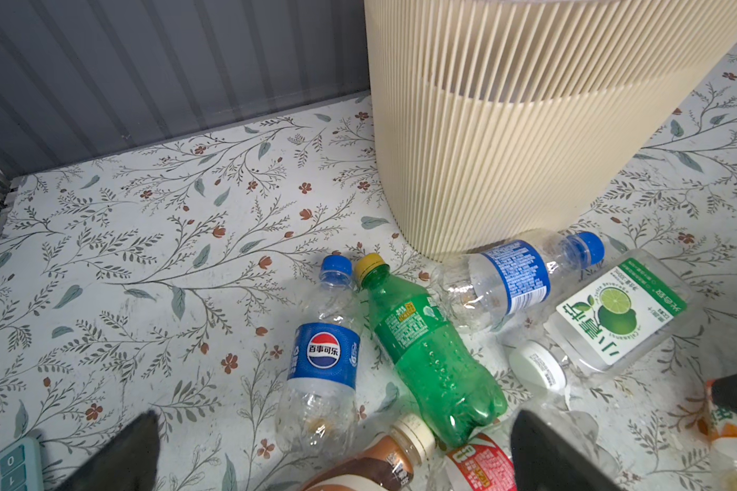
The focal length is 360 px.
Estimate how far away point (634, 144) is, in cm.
26.8
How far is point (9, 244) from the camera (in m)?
0.444
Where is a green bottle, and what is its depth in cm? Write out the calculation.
Position in the image: (457, 391)
Edges: (395, 364), (450, 322)
Apparent size = √((450 - 395)² + (364 - 322)²) = 69 px
True size ≈ 5.4 cm
Depth = focal length × true size / apparent size = 360 × 5.4 / 69 = 28.2 cm
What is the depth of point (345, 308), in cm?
31.0
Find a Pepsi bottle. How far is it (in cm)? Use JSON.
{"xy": [317, 419], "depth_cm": 25.6}
